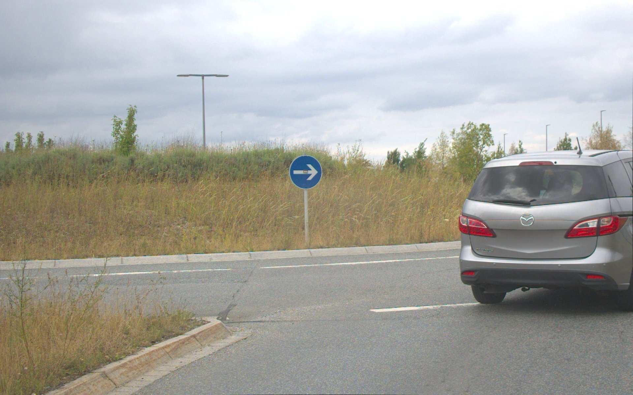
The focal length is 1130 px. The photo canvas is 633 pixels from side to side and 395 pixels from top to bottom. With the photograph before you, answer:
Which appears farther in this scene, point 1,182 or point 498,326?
point 1,182

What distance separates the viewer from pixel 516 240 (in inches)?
426

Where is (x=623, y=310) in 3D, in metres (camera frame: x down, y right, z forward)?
(1.12, 2.97, 10.85)

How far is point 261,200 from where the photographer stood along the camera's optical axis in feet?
73.8

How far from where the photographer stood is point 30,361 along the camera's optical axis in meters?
7.79

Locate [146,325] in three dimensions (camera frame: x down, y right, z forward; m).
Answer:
(1.11, -1.42, 9.59)

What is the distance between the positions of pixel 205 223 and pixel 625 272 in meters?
11.9

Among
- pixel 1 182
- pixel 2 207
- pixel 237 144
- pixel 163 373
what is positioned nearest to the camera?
pixel 163 373

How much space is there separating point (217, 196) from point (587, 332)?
13.1 meters

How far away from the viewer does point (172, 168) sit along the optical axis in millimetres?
24513

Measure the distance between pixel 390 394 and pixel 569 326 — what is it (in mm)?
3210

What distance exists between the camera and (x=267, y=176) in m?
25.9

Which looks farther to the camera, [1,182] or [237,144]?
[237,144]

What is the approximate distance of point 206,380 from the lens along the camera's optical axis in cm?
812

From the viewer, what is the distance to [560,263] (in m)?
10.6

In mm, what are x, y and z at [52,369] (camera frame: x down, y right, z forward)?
(1179, -1767, 7616)

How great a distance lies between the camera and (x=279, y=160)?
2654 cm

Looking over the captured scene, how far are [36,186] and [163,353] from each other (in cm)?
1544

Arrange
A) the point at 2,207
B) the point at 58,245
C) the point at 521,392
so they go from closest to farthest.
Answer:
the point at 521,392
the point at 58,245
the point at 2,207

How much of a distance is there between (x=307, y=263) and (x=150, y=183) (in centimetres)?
727

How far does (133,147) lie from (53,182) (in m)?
4.34

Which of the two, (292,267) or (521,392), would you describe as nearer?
(521,392)

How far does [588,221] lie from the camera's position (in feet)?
34.2
